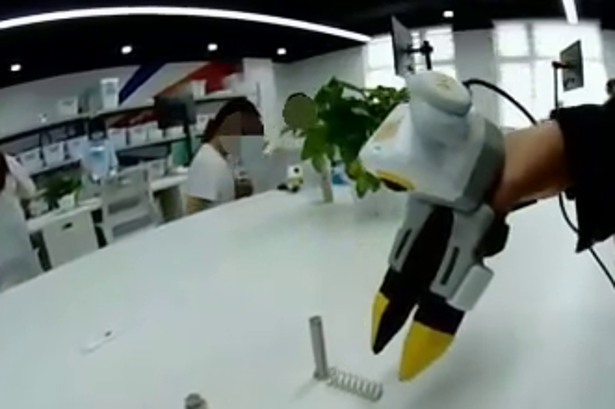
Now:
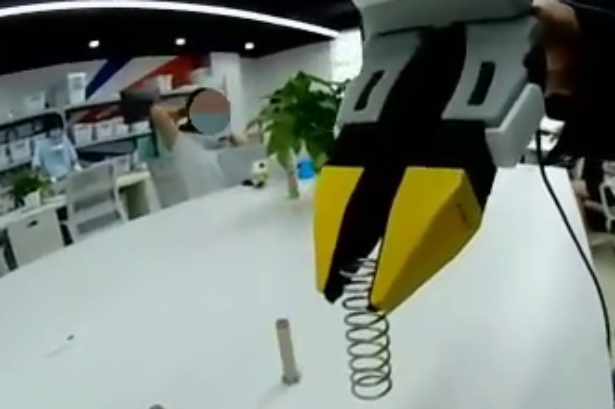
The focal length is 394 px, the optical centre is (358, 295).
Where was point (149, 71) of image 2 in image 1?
[182, 76]
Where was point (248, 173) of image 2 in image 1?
[283, 178]
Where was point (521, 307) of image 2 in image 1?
[547, 309]
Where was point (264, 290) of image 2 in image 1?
[299, 290]
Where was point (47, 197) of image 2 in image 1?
[82, 200]
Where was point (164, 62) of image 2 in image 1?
[197, 67]
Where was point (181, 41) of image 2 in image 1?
[213, 47]
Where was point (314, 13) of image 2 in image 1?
[346, 18]
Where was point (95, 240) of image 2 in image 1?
[130, 243]
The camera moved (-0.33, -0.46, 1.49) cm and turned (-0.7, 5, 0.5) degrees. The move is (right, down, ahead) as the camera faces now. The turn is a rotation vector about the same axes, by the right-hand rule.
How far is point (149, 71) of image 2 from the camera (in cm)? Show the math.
Match in image 1: (182, 76)
Lens distortion: too large to triangulate
Depth by eye ≈ 477.4 cm
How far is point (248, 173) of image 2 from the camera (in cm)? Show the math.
Match in image 1: (283, 178)
Lens distortion: too large to triangulate
Depth by eye ≈ 153.1 cm
